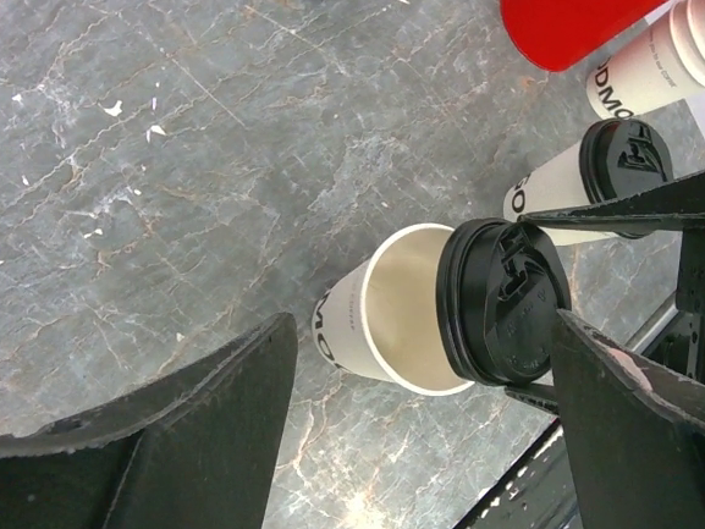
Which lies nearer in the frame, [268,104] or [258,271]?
[258,271]

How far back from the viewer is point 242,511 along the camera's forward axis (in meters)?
0.110

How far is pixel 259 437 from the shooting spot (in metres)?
0.121

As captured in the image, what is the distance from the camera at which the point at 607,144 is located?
33.7cm

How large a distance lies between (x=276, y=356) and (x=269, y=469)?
26 mm

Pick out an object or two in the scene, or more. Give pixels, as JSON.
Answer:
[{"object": "open cream paper cup", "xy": [372, 318]}]

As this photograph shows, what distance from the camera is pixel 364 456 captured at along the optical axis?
356 millimetres

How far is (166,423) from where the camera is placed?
0.082 metres

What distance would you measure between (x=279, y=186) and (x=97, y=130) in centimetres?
11.0

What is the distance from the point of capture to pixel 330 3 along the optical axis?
415mm

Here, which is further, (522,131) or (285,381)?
(522,131)

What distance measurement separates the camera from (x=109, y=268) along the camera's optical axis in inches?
12.55

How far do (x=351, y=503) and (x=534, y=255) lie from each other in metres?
0.206

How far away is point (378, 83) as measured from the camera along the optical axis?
1.372ft

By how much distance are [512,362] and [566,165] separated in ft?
0.640

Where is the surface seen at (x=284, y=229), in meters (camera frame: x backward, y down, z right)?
(-0.364, -0.024, -0.045)

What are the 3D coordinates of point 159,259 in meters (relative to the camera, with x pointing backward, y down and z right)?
(-0.330, -0.003, -0.112)
